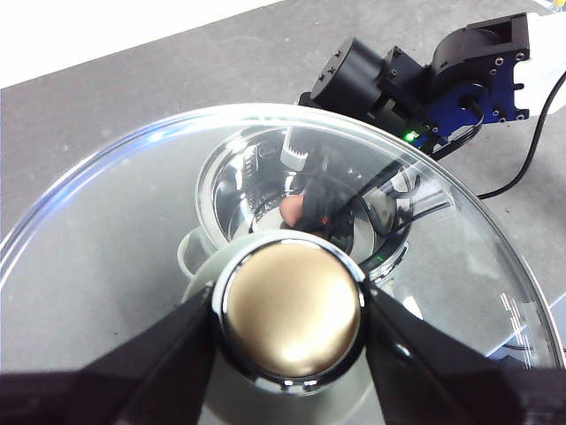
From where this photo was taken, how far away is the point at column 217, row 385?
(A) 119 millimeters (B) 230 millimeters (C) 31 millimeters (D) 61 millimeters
A
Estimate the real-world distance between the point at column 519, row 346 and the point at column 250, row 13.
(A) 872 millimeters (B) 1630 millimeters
A
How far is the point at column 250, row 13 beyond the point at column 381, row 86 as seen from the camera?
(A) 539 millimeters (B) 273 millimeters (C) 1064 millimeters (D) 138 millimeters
A
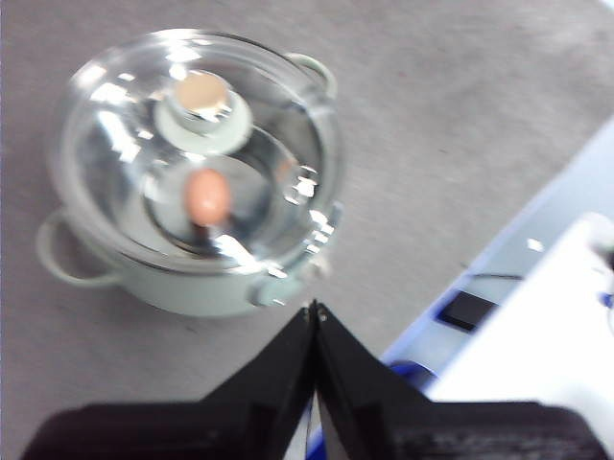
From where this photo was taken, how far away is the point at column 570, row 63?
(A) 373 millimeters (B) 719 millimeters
B
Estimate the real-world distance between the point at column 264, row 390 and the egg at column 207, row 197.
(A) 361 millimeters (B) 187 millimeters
A
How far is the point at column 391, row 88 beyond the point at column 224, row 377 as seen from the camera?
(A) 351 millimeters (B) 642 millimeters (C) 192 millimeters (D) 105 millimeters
C
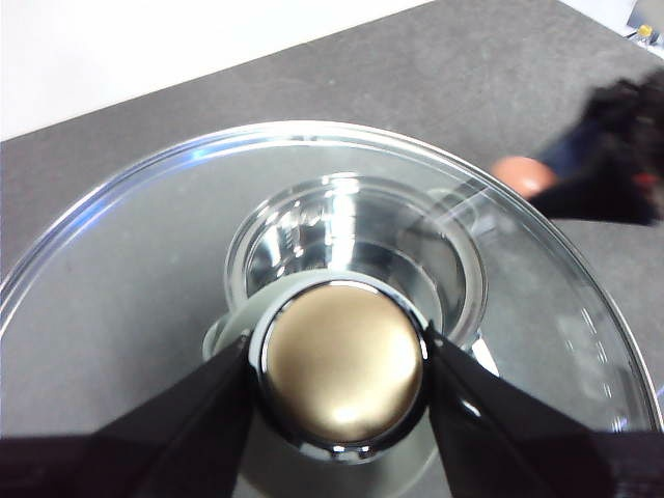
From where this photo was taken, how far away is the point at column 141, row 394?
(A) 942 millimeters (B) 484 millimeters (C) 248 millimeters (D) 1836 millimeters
B
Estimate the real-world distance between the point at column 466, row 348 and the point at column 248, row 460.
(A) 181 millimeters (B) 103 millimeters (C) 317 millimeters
B
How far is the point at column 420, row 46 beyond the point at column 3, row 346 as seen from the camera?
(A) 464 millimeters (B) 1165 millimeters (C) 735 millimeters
C
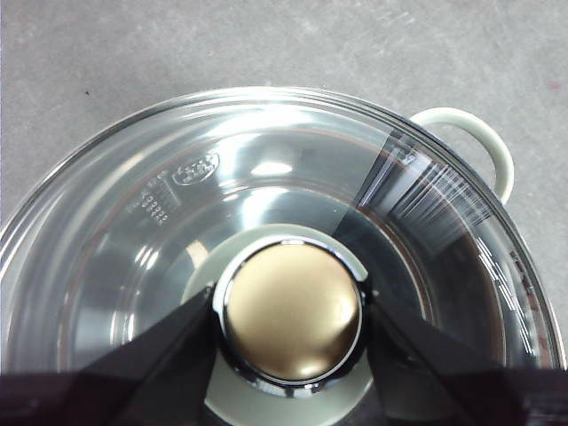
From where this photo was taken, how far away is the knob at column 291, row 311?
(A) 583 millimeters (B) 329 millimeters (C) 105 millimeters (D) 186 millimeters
C
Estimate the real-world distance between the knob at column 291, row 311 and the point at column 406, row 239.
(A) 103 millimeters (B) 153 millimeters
A
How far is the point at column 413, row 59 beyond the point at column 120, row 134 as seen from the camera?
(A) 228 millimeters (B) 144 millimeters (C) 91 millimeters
A
